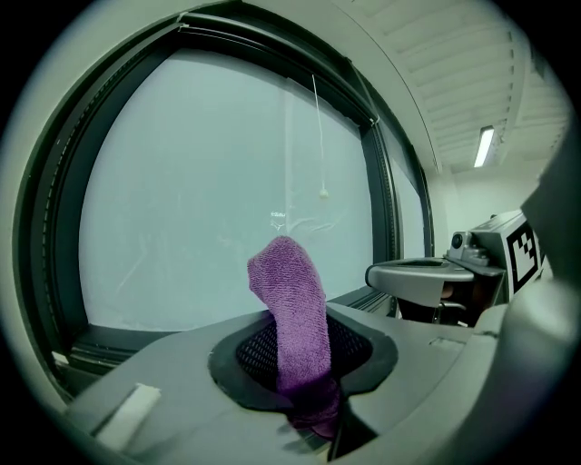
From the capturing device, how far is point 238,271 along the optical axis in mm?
231

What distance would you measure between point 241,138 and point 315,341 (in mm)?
326

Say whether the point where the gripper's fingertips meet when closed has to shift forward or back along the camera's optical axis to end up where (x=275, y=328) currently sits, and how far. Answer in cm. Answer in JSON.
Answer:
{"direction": "back", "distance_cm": 3.1}

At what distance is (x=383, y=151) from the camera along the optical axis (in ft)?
1.546

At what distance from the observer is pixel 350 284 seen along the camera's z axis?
0.407 metres

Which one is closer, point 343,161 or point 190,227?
point 190,227

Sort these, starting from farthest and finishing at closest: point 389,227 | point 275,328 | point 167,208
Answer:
point 389,227 → point 167,208 → point 275,328

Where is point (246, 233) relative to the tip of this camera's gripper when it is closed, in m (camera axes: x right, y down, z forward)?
(-0.091, -0.053, 0.132)

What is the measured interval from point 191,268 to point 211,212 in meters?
0.099

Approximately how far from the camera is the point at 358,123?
504mm

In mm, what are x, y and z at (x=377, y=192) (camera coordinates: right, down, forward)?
(340, -166, 484)

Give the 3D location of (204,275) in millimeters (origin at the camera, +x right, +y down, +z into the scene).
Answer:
(-144, 70, 199)

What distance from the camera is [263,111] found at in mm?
257

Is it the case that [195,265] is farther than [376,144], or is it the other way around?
[376,144]

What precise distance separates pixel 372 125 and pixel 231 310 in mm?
856

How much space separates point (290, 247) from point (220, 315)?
0.219 m

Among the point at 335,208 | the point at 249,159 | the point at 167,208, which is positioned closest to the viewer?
the point at 167,208

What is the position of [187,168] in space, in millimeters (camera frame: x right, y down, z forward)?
(-175, -109, 184)

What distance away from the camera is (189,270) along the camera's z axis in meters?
0.187

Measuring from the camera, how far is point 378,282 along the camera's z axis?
11.4 centimetres

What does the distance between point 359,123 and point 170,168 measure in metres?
0.742

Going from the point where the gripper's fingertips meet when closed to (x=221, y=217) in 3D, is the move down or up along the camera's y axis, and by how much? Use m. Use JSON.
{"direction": "up", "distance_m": 0.081}

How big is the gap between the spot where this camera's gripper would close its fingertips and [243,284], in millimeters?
162

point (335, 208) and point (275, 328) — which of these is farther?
point (335, 208)

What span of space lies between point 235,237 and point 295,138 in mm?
281

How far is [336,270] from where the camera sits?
0.370 m

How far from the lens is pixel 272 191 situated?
27.3 cm
